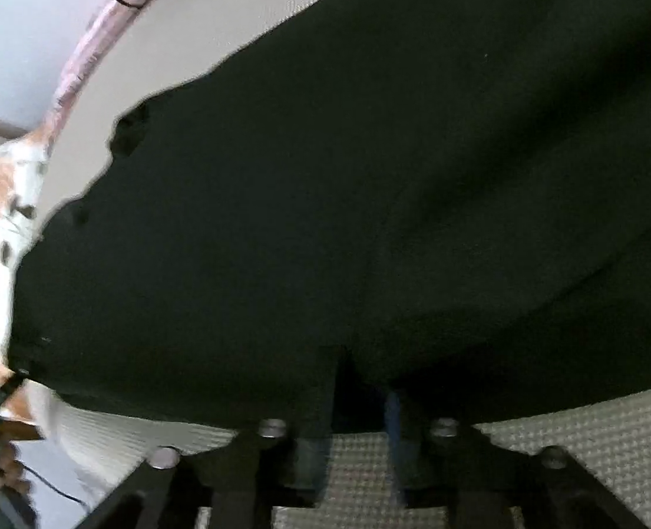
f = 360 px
sensor-to-point at (590, 338) distance	8.1 cm
dist the point at (402, 53) to the point at (410, 208)	6.4 cm
viewer distance to the point at (534, 155)	9.3 cm
the point at (453, 96) distance from viewpoint	10.9 cm
